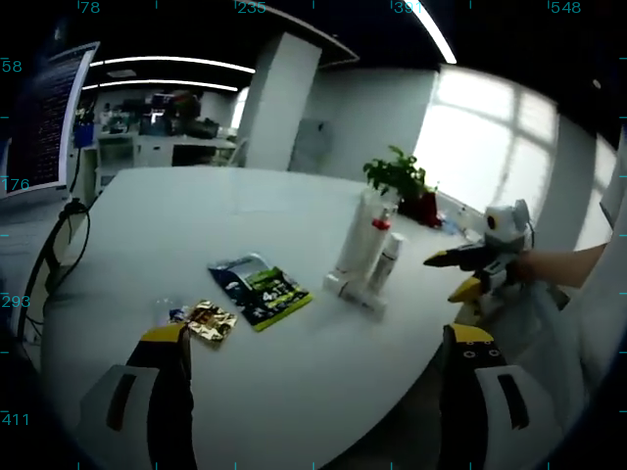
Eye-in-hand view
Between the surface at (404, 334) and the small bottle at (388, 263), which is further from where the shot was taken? the small bottle at (388, 263)
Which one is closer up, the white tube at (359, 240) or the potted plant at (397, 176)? the white tube
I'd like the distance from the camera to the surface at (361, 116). 279.9 centimeters
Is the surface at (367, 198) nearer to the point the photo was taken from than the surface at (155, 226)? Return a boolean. true
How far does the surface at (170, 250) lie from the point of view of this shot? 33.2 centimeters
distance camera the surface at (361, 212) 32.8 centimeters
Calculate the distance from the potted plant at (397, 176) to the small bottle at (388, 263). 78.7 centimeters
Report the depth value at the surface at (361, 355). 25.3 centimeters
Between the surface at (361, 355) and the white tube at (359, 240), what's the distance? 19.0 centimeters
